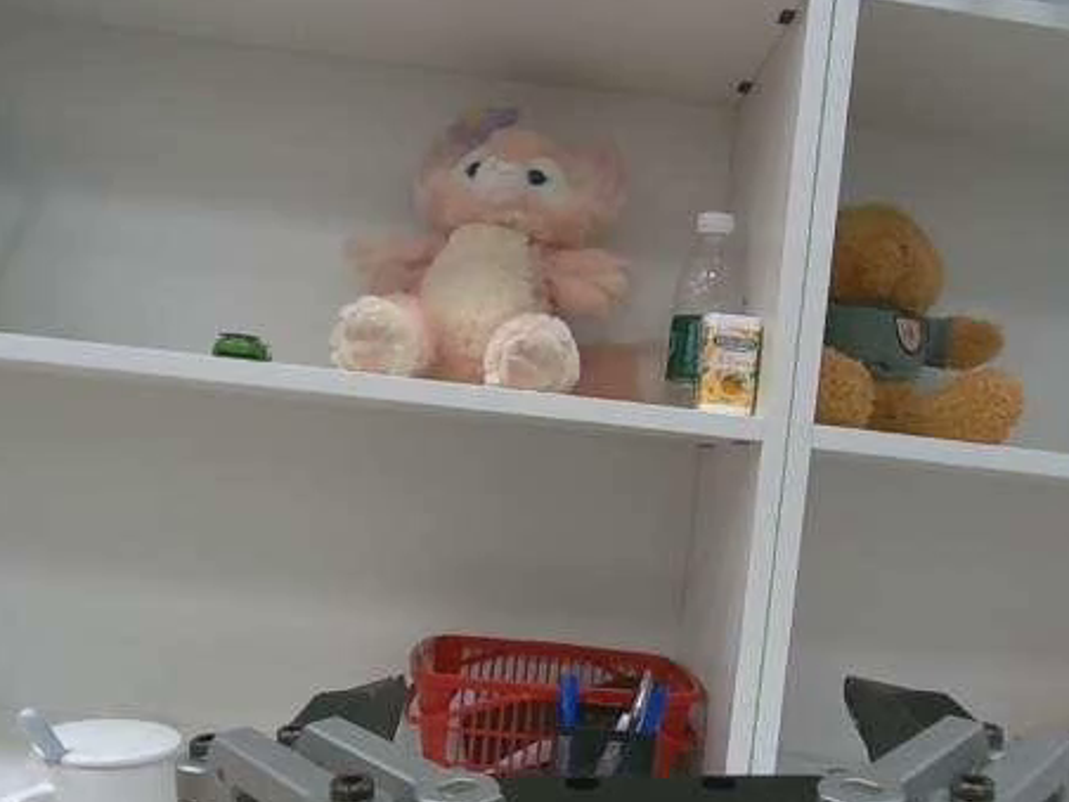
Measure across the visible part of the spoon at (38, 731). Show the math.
Actual size ≈ 3.8 cm
Edges: (23, 710), (60, 762)
Size in the image = √((60 − 23)² + (762 − 710)²) = 64 px
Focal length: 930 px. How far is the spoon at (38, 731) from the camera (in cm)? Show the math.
Distance from the camera = focal length × actual size ÷ size in the image = 930 × 3.8 ÷ 64 = 55.2 cm
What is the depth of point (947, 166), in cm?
94.7
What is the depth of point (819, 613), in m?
0.96
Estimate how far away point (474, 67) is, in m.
0.89
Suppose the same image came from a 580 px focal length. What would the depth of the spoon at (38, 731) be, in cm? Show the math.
Distance from the camera = focal length × actual size ÷ size in the image = 580 × 3.8 ÷ 64 = 34.4 cm
